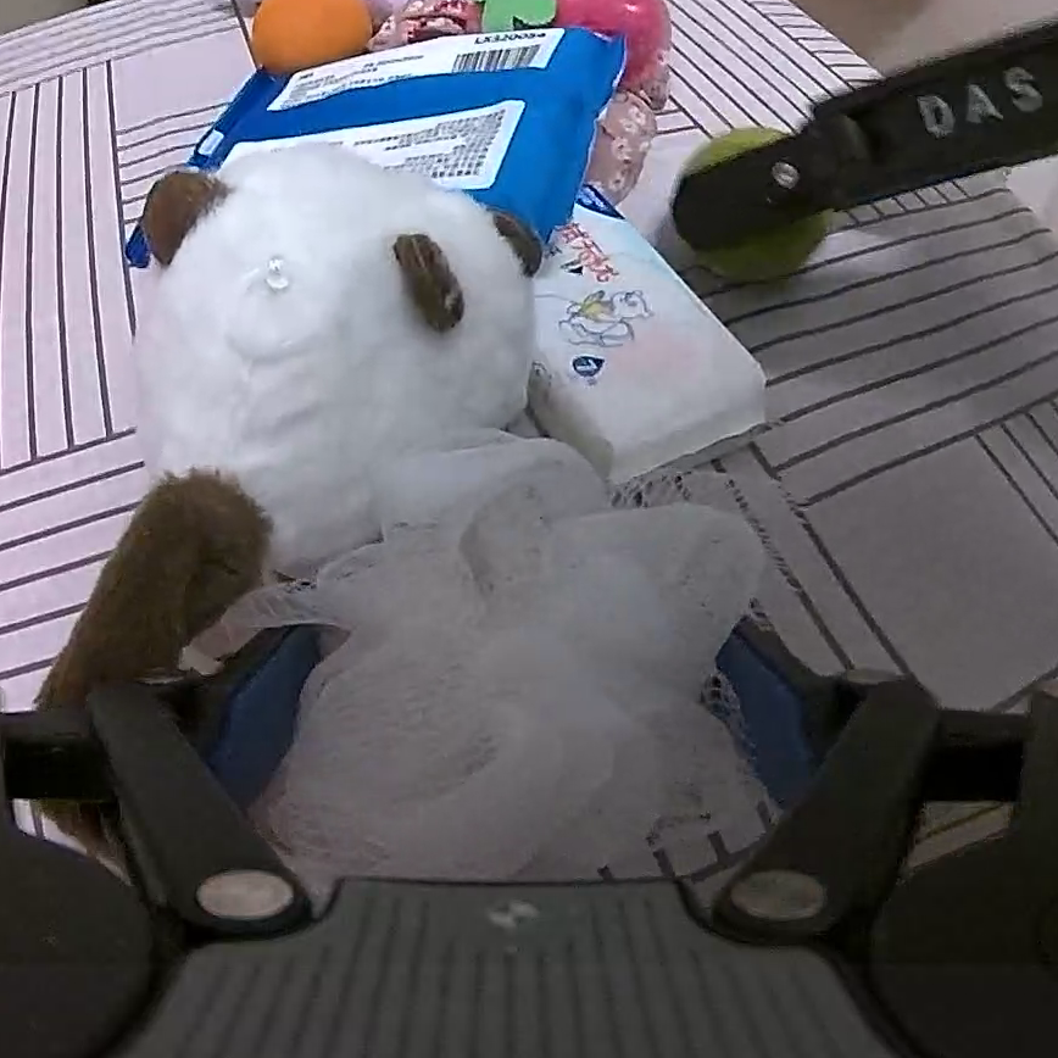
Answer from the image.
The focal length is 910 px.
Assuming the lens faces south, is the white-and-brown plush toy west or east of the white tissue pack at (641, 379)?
East
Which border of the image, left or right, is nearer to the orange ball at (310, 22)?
Left
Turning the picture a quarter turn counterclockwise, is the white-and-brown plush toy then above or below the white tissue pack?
Below
